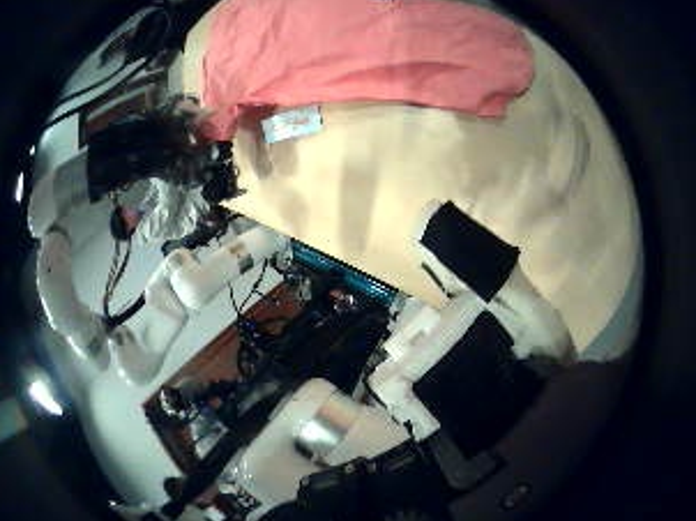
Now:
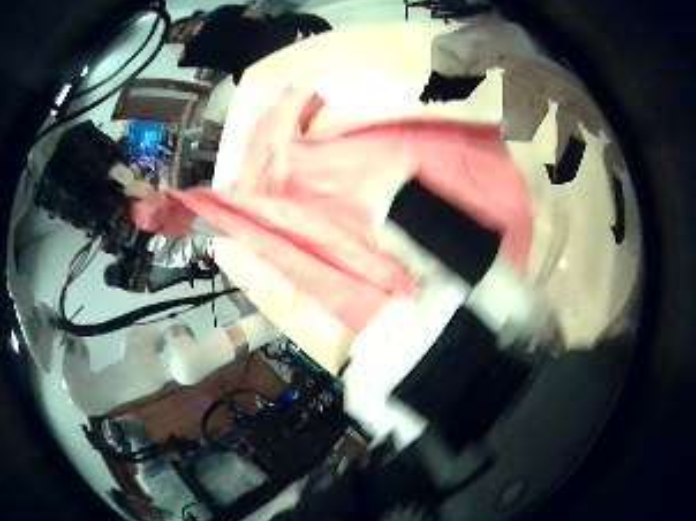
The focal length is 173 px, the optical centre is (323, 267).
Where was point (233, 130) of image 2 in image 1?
[192, 78]
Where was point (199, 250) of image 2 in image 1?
[203, 210]
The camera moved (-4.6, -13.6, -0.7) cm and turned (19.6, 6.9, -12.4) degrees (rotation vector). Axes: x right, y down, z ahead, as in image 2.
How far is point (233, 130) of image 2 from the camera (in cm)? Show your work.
Match in image 1: (192, 78)
Lens distortion: too large to triangulate
Estimated depth ≈ 42.5 cm
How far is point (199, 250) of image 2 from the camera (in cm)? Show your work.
Match in image 1: (203, 210)
Lens distortion: too large to triangulate
Estimated depth ≈ 120.6 cm
